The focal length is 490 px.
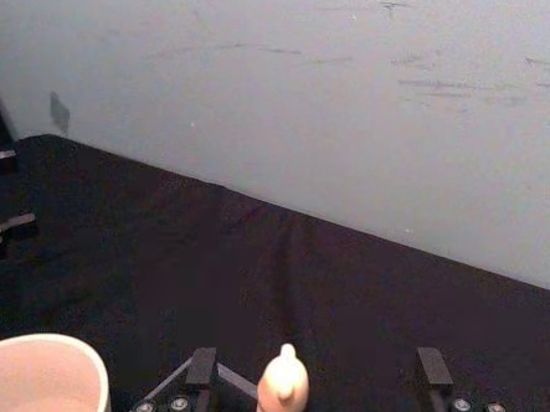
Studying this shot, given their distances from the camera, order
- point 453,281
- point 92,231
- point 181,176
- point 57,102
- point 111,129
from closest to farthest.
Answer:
1. point 453,281
2. point 92,231
3. point 181,176
4. point 111,129
5. point 57,102

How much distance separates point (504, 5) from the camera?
32.5 centimetres

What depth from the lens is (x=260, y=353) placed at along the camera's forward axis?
374 millimetres

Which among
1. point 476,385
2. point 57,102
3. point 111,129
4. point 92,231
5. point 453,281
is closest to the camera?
point 476,385

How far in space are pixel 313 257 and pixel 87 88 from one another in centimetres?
46.2

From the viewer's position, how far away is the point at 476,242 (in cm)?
42.8

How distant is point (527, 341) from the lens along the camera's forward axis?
0.35m

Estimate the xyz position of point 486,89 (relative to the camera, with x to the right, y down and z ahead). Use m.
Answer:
(0.158, -0.087, 0.360)

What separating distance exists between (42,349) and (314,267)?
0.770ft

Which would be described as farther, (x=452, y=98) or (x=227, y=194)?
(x=227, y=194)

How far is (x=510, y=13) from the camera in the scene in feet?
1.07

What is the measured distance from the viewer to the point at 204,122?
1.942ft

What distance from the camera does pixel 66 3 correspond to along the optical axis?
656 mm

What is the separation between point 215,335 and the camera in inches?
15.62

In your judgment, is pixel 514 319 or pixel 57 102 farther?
pixel 57 102

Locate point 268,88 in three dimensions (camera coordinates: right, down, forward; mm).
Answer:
(-6, -120, 500)

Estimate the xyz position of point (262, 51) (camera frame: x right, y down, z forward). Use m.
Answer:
(-0.012, -0.152, 0.482)

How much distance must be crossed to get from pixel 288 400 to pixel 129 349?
0.28m

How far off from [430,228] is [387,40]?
17.6 centimetres

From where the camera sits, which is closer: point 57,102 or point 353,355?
point 353,355

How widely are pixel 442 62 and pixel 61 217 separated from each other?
47.2cm

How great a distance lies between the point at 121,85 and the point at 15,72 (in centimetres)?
30.8

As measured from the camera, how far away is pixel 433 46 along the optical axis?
0.37 meters
